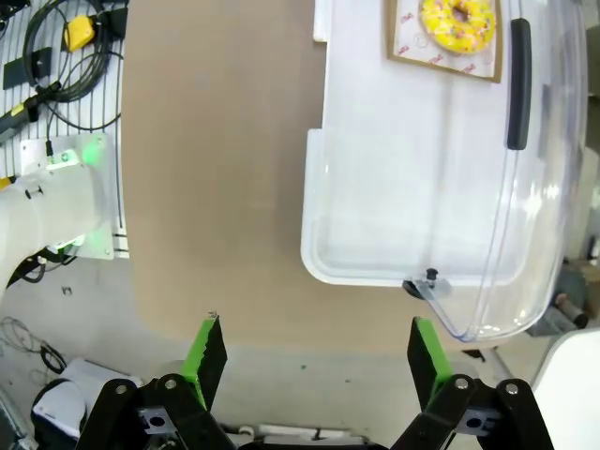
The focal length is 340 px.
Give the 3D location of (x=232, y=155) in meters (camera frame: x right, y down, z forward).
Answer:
(-0.081, -0.092, 0.390)

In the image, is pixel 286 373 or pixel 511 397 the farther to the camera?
pixel 286 373

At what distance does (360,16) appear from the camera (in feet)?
1.078

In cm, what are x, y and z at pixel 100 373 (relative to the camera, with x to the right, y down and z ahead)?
(-114.1, 80.2, 159.3)

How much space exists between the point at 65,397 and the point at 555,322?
221.5 centimetres

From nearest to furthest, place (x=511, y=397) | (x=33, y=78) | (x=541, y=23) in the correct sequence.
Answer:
(x=511, y=397) < (x=541, y=23) < (x=33, y=78)

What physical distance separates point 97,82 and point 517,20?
621 mm

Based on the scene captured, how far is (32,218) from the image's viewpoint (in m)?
0.376

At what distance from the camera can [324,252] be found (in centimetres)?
40.8

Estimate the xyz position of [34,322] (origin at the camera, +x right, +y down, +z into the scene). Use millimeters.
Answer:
(-1637, 552, 1579)

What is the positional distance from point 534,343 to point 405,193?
1528 mm

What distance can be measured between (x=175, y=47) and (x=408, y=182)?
0.325m

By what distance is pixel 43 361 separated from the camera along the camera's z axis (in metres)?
1.679

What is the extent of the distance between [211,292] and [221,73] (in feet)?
0.921

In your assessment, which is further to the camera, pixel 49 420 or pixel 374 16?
pixel 49 420

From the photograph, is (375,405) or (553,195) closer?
(553,195)

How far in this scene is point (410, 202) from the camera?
39.0 centimetres

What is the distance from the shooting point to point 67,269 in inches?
57.82

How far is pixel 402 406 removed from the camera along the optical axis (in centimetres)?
153.3

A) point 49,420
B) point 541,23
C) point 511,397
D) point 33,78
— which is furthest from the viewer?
point 49,420

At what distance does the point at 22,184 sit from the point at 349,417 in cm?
169.6

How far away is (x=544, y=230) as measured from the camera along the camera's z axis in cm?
38.6

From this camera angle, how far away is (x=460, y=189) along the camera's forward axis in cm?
38.4
